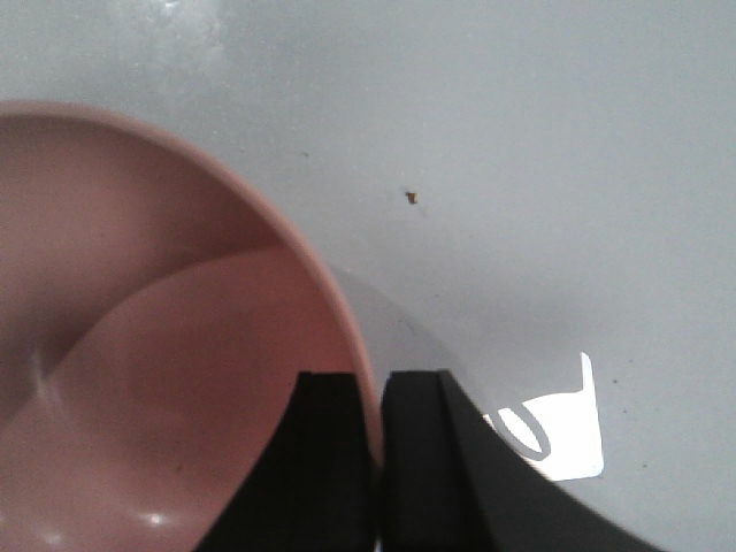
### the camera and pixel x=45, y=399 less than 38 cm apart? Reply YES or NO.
YES

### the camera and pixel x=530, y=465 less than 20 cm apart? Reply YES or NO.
YES

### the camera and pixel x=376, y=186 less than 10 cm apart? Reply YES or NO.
NO

